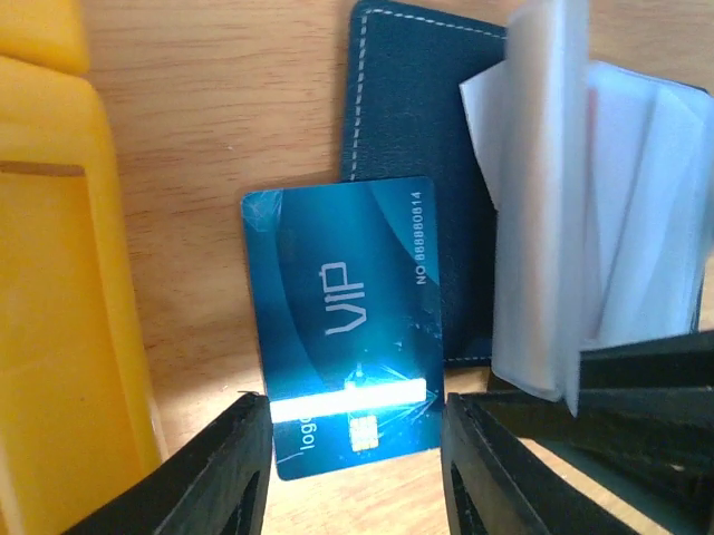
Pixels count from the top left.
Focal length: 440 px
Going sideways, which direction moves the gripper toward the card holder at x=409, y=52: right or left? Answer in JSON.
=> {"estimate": "right"}
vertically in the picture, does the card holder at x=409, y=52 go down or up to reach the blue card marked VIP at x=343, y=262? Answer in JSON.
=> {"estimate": "down"}
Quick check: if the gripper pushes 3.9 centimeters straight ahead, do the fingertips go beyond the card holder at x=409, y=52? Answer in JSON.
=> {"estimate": false}
